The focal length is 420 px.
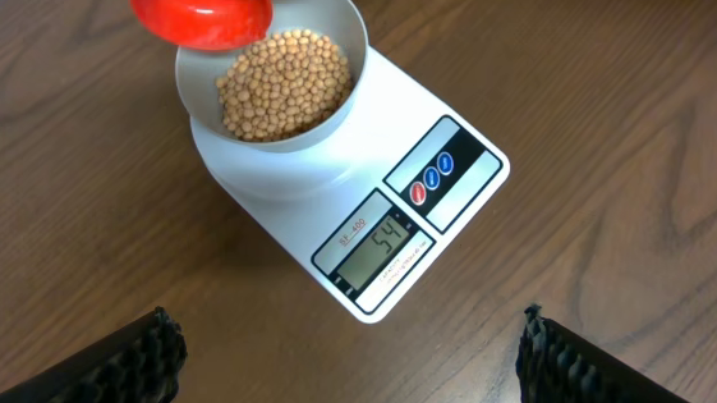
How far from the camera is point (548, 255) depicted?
28.8 centimetres

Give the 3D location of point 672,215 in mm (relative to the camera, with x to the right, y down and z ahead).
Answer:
(217, 10, 287)

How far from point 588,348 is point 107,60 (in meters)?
0.41

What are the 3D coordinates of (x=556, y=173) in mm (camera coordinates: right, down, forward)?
(143, -20, 301)

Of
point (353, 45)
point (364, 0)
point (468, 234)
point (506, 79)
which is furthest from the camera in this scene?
point (364, 0)

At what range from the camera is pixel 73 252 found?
0.32 m

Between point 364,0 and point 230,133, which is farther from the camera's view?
point 364,0

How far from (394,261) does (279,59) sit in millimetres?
161

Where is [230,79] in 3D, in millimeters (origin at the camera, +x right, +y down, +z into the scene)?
(-89, -85, 287)

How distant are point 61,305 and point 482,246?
0.31 meters

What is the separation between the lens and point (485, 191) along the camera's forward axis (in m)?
0.29

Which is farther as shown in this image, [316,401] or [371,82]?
[371,82]

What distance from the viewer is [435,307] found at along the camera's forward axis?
0.29 m

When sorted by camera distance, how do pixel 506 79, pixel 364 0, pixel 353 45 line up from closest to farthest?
pixel 353 45 < pixel 506 79 < pixel 364 0

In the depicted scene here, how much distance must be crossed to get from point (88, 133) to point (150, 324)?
32.7 centimetres

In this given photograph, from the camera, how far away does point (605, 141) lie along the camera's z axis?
304 millimetres

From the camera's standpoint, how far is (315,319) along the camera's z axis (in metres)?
0.29

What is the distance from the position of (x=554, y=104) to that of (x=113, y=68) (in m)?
0.37

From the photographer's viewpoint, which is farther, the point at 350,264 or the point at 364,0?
the point at 364,0

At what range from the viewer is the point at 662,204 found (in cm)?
29.0

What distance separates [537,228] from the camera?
0.29 m

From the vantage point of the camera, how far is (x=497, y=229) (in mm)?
295

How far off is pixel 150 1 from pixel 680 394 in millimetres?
379
